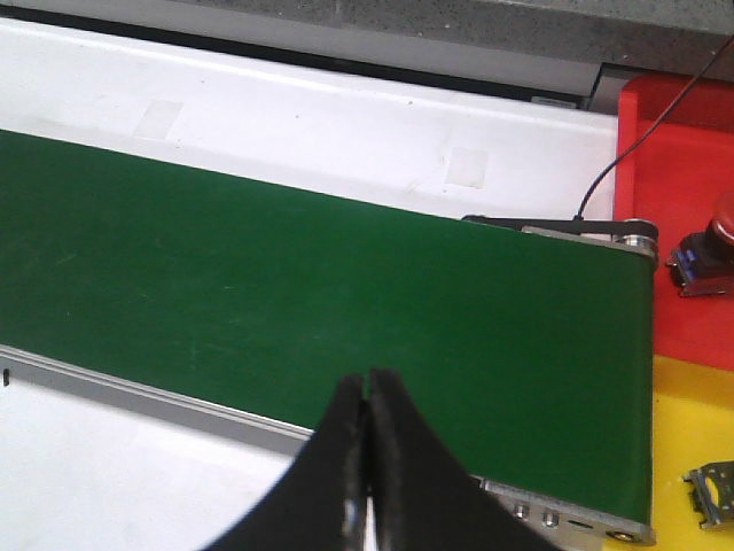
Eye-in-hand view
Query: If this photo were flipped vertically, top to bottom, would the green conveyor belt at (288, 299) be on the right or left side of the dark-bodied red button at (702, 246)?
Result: left
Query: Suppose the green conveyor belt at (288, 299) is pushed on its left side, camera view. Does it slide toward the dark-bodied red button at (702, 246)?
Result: yes
